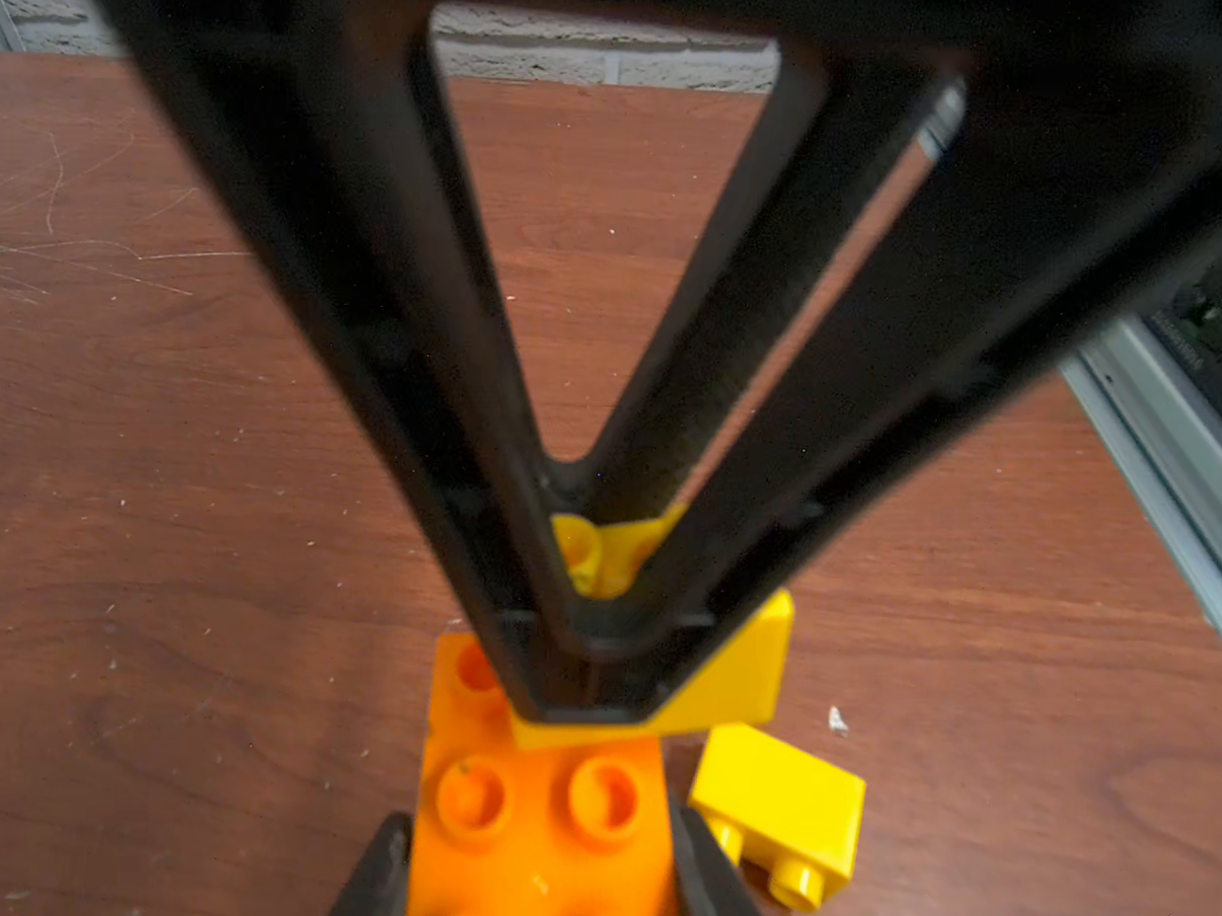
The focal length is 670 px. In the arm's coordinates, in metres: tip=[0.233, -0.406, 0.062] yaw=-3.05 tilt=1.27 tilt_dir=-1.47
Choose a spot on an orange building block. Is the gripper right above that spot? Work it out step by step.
Orange building block: pixel (543, 898)
Where the gripper would land: (546, 831)
Error right in the picture ≈ -0.001 m
Error up in the picture ≈ -0.009 m
Picture right, in the arm's axes = (cos(yaw), sin(yaw)) = (cos(-3.05), sin(-3.05)) = (-0.996, -0.091)
Picture up, in the arm's axes = (-sin(yaw), cos(yaw)) = (0.091, -0.996)
Move = error right · picture right + error up · picture up = -0.001 · (-0.996, -0.091) + (-0.009) · (0.091, -0.996) = (0.000, 0.009) m
New position = tip + move = (0.233, -0.406) + (0.000, 0.009) = (0.233, -0.397) m
Length of the move = √(0.000² + 0.009²) = 0.009 m
Lined up (within 0.02 m)? 0.009 < 0.02, so yes
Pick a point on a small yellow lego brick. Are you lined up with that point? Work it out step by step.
Small yellow lego brick: pixel (780, 803)
Where the gripper would land: (546, 831)
Error right in the picture ≈ 0.046 m
Error up in the picture ≈ 0.016 m
Picture right, in the arm's axes = (cos(yaw), sin(yaw)) = (cos(-3.05), sin(-3.05)) = (-0.996, -0.091)
Picture up, in the arm's axes = (-sin(yaw), cos(yaw)) = (0.091, -0.996)
Move = error right · picture right + error up · picture up = 0.046 · (-0.996, -0.091) + 0.016 · (0.091, -0.996) = (-0.044, -0.020) m
New position = tip + move = (0.233, -0.406) + (-0.044, -0.020) = (0.189, -0.426) m
Length of the move = √((-0.044)² + (-0.020)²) = 0.048 m
Lined up (within 0.02 m)? 0.048 ≥ 0.02, so no
